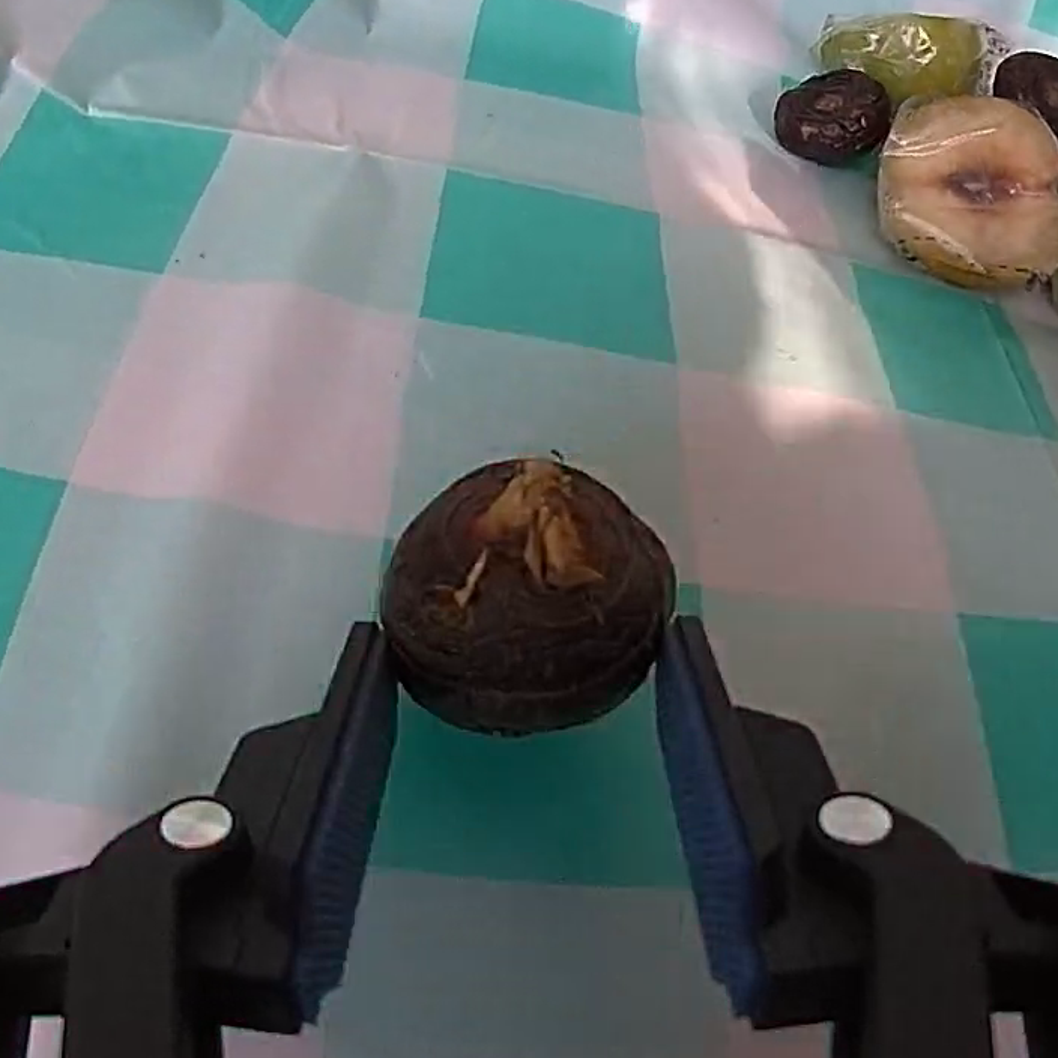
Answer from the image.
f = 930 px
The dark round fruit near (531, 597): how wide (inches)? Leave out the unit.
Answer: 1.5
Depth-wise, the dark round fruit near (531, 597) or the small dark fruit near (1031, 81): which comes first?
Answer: dark round fruit
